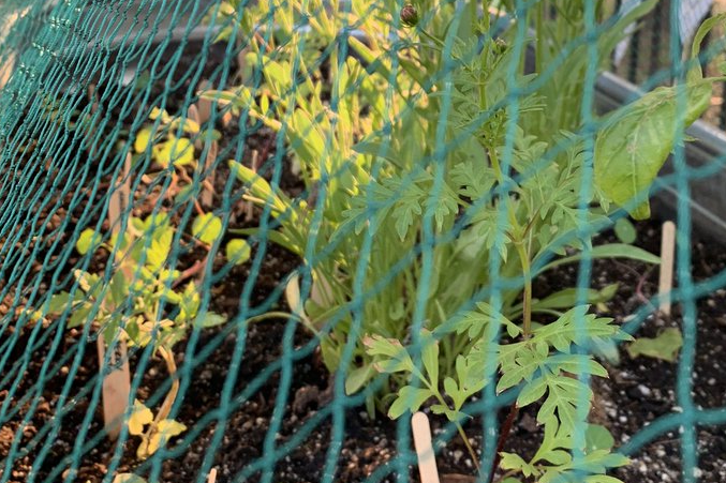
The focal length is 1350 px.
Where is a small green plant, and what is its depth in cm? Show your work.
Position in the image: (152, 272)
Opposite edges: (139, 456), (175, 118)
Apparent span = sqrt((175 - 139)^2 + (456 - 118)^2) = 340 px
Real span ≈ 16.9 cm
Distance from the camera = focal length * real span / apparent span = 1350 * 16.9 / 340 = 67.1 cm
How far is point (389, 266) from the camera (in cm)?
68.8
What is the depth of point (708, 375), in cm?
75.7
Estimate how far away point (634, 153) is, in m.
0.431
